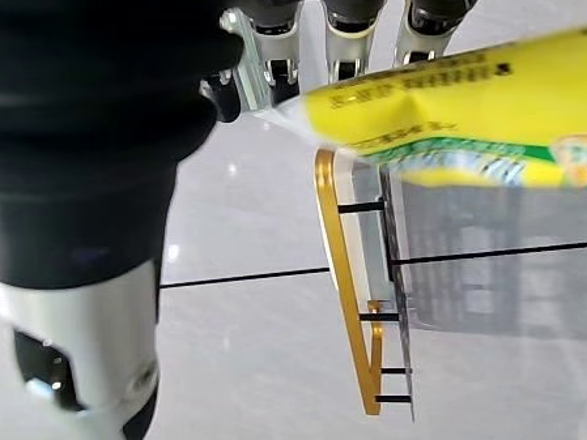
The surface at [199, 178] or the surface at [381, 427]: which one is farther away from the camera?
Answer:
surface at [381, 427]
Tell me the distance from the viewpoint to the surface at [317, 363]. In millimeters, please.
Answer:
637
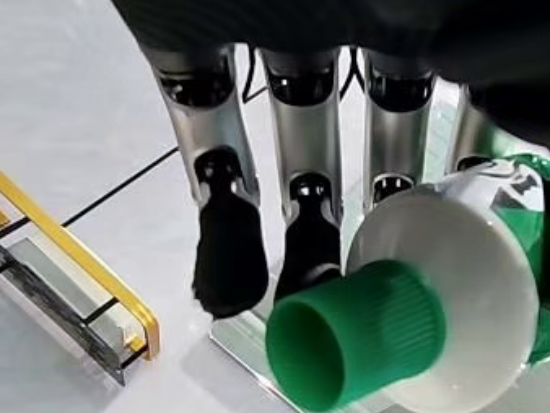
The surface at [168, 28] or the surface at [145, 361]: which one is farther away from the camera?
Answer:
surface at [145, 361]
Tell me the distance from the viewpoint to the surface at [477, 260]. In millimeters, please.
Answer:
91
